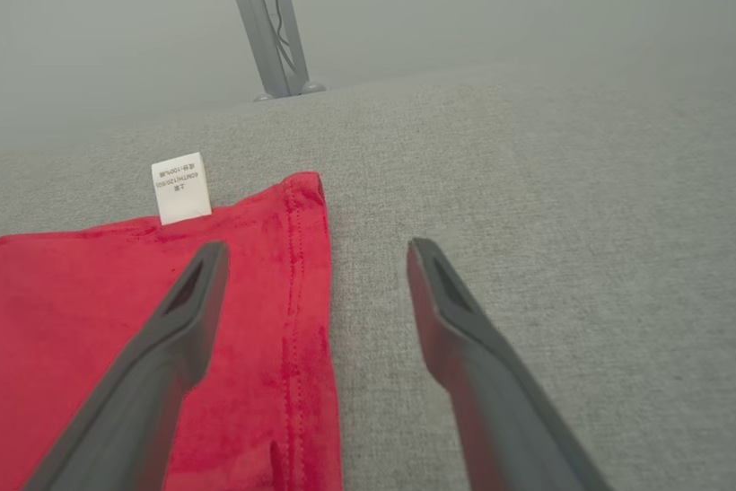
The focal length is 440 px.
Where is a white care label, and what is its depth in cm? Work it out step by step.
Position in the image: (178, 175)
Edges: (174, 159), (187, 218)
Size in pixels = √((187 − 174)² + (218 − 159)²) = 60 px
Physical size ≈ 2.9 cm
Distance from the camera = focal length × physical size / size in pixels = 440 × 2.9 / 60 = 21.3 cm
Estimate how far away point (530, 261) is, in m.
0.167
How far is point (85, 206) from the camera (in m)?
0.263
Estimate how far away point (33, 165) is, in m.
0.341
